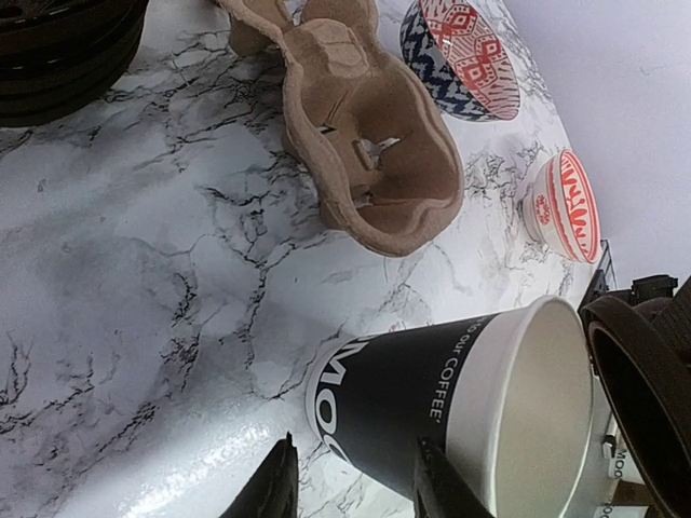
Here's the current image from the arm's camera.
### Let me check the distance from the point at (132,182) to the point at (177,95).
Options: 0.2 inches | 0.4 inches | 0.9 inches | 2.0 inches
2.0 inches

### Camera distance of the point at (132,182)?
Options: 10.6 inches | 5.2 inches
5.2 inches

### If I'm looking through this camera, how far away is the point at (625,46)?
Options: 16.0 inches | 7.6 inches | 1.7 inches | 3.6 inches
16.0 inches

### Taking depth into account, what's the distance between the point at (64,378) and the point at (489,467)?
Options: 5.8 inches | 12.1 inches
5.8 inches

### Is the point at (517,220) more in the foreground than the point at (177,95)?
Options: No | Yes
No

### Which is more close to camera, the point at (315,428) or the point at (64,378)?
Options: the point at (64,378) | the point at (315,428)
the point at (64,378)

